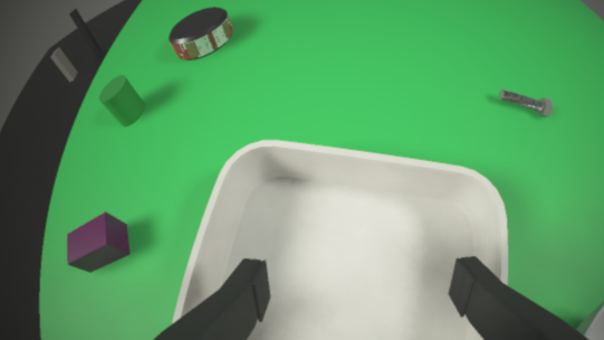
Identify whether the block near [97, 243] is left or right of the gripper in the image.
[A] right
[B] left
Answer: B
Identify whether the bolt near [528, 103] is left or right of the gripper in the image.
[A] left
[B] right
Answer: B
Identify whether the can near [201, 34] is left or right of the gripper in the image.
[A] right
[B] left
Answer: B
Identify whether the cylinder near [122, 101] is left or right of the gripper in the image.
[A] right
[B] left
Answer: B
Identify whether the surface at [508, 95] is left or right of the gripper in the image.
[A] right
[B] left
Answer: A
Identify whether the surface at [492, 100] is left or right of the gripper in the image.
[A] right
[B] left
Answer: A
